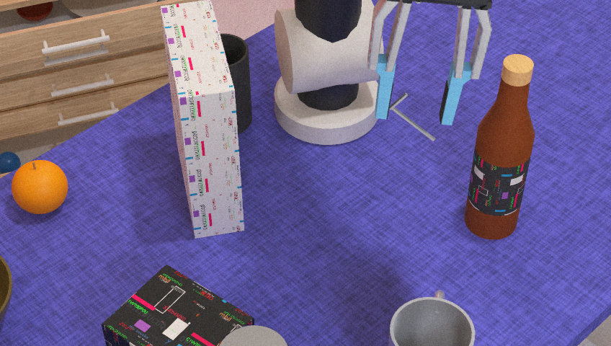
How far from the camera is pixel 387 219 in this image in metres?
1.206

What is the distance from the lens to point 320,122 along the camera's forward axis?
1.271 meters

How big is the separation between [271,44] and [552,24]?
39.5 cm

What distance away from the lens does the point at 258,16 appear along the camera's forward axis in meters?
2.936

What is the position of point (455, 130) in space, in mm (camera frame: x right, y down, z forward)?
(187, -53, 1311)

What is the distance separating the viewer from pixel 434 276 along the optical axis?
114.7cm

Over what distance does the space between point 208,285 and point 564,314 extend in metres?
0.382

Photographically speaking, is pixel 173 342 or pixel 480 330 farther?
pixel 480 330

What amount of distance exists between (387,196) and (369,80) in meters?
0.146

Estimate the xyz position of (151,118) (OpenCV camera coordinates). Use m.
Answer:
(-0.195, -0.069, 1.330)

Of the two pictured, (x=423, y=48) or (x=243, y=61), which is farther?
(x=423, y=48)

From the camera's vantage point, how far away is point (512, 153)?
108.7cm

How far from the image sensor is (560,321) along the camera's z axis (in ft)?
3.617

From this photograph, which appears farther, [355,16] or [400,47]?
[400,47]

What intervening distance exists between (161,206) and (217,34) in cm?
23.0

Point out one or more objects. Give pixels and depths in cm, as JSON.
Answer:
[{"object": "box", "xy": [204, 117], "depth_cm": 106.2}, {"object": "mug", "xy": [431, 324], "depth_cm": 101.2}]

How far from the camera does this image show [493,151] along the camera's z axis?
1.092 metres

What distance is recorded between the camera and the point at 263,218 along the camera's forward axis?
1.208 metres
